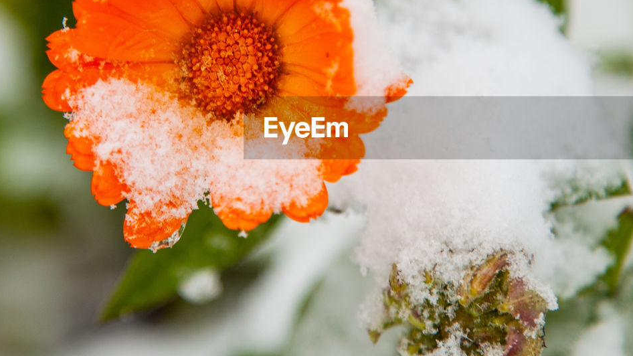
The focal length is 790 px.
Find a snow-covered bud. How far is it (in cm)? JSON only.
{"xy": [470, 337], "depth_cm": 11.7}
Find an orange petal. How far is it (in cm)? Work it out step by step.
Position in the image: (122, 40)
Endpoints: (73, 29), (179, 51)
Size in pixels = √((179 - 73)² + (51 - 29)²) = 108 px
Actual size ≈ 1.7 cm
Distance = focal length × actual size / size in pixels = 790 × 1.7 / 108 = 12.4 cm
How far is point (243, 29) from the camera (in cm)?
13.8
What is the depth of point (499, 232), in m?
0.122
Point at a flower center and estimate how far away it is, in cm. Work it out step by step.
Position in the image: (231, 65)
Endpoints: (207, 111), (255, 18)
Size in pixels = √((255 - 207)² + (111 - 18)²) = 105 px
Actual size ≈ 1.8 cm
Distance = focal length × actual size / size in pixels = 790 × 1.8 / 105 = 13.5 cm
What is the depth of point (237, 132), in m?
0.131
